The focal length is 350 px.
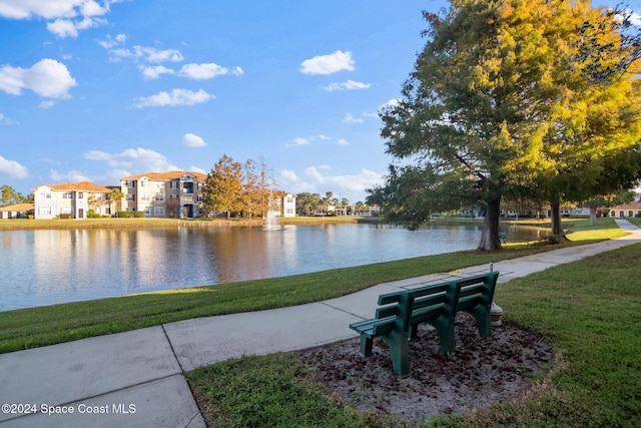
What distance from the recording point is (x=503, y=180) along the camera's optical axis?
12.7 metres

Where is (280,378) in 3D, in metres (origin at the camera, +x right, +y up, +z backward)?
(-0.39, -1.61, -3.41)

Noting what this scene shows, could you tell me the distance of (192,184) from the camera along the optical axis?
224 ft

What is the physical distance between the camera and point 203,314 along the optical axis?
5.92 metres

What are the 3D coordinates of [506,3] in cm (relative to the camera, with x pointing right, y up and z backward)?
(639, 724, -1199)

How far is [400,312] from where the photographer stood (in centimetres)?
357

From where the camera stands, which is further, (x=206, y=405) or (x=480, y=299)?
(x=480, y=299)

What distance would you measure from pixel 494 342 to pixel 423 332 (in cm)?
88

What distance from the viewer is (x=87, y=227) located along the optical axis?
46.0 meters

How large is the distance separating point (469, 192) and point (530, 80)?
4.46 meters

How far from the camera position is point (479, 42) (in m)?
13.1

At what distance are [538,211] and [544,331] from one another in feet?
51.4

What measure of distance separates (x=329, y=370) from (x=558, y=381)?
2.20m

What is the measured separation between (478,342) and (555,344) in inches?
33.9

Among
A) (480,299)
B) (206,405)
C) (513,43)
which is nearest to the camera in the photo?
(206,405)

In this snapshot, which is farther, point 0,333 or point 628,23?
point 0,333

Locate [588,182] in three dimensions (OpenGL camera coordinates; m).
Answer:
(8.82, 1.02, -11.47)

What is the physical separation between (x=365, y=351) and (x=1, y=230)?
53003mm

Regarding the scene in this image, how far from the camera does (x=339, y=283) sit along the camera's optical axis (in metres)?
8.95

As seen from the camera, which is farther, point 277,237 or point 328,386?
point 277,237

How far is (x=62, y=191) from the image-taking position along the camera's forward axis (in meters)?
58.8

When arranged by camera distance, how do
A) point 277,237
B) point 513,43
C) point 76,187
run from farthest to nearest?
1. point 76,187
2. point 277,237
3. point 513,43

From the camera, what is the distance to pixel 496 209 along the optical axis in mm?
15094
